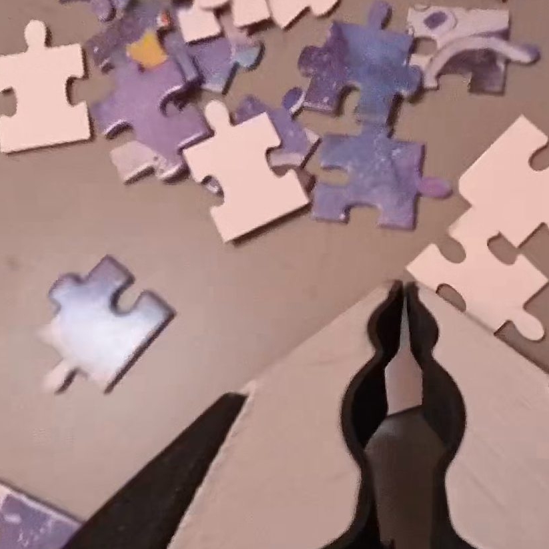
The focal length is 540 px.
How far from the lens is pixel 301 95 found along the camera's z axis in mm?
175

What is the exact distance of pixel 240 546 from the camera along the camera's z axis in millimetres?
69

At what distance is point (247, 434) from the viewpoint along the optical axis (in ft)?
0.288

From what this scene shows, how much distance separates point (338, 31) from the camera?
177 millimetres

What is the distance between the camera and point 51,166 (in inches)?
7.59

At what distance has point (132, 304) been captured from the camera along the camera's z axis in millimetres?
174
